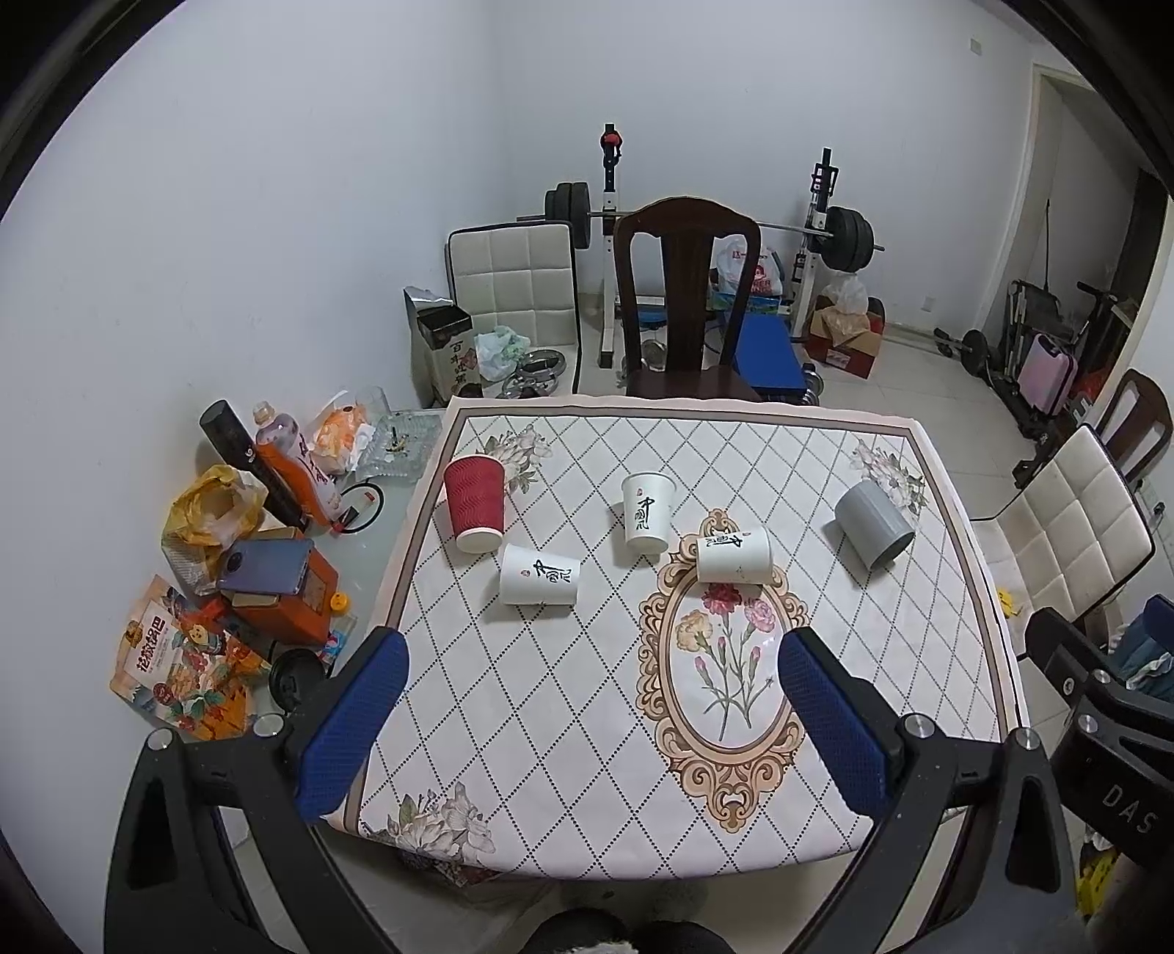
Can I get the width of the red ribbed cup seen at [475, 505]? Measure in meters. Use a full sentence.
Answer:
From the image, the width of the red ribbed cup seen at [475, 505] is estimated at 0.071 meters.
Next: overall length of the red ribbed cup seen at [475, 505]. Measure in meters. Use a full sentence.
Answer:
A ruler laid along the red ribbed cup seen at [475, 505] would read about 0.127 meters.
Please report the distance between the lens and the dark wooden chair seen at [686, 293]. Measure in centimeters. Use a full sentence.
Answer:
The dark wooden chair seen at [686, 293] has a depth from the camera of 115.0 centimeters.
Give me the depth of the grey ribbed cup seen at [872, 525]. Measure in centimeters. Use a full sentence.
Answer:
The grey ribbed cup seen at [872, 525] sits 48.8 centimeters from the camera.
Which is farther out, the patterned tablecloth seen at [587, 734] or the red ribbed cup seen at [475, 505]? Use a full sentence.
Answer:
Looking at the patterned tablecloth seen at [587, 734] and the red ribbed cup seen at [475, 505], the one further back is the red ribbed cup.
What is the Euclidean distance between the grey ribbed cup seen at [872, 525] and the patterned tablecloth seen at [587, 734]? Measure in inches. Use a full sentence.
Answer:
A string stretched from the grey ribbed cup seen at [872, 525] to the patterned tablecloth seen at [587, 734] would measure 16.6 inches.
